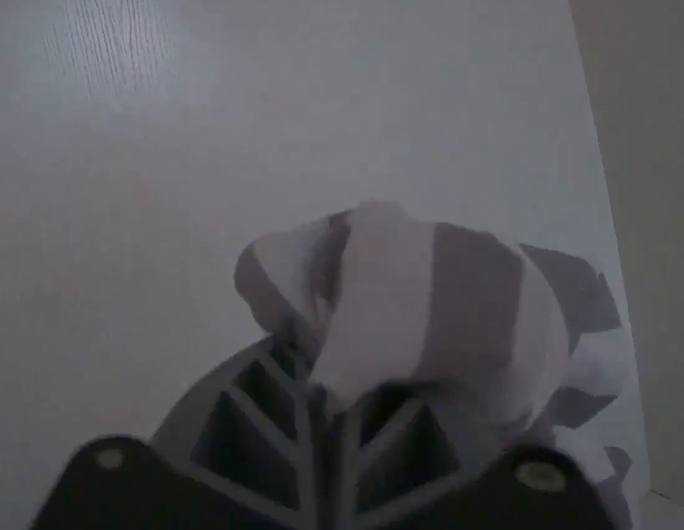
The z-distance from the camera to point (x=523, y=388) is 4in.
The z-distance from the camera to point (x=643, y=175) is 25in.
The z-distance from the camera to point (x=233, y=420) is 4in.
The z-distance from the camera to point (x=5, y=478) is 19in.
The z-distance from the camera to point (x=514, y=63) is 25in.
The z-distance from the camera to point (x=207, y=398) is 4in.
